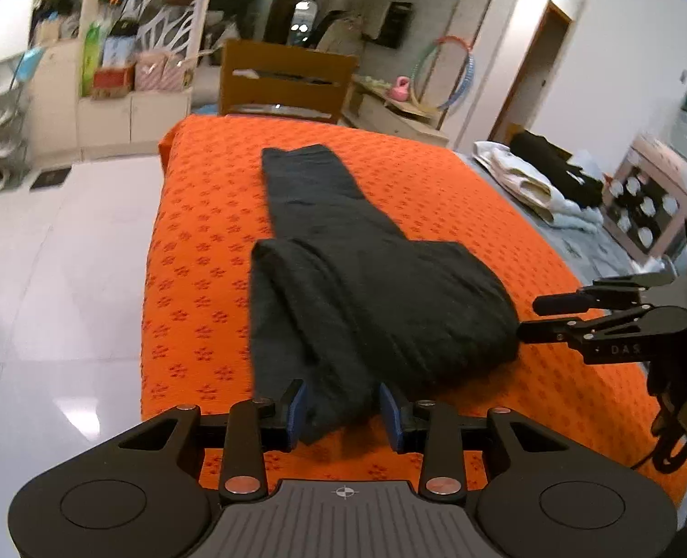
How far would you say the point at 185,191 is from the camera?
30.7cm

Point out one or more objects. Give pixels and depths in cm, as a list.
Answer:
- wooden chair (285,79): 91.6 cm
- orange patterned tablecloth (204,278): 23.7 cm

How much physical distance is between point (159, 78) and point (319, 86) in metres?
1.409

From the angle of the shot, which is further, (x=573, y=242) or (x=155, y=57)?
(x=155, y=57)

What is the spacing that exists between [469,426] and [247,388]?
5.43 inches

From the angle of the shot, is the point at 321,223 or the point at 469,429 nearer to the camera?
the point at 469,429

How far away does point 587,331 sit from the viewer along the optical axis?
179 mm

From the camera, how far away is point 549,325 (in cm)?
22.0

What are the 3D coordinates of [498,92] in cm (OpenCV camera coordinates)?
(129.3, -160.5, 237.1)

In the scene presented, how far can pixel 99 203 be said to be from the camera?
1422 mm

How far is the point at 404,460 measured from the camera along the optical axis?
0.572 feet

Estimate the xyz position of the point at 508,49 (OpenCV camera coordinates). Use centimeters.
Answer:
(132.2, -189.8, 208.4)

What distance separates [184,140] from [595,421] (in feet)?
1.877

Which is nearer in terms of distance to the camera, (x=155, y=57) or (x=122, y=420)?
(x=122, y=420)

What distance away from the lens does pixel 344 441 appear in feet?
0.573

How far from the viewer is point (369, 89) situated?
3251mm

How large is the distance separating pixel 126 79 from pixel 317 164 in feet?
6.559

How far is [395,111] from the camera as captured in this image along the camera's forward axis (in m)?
3.047
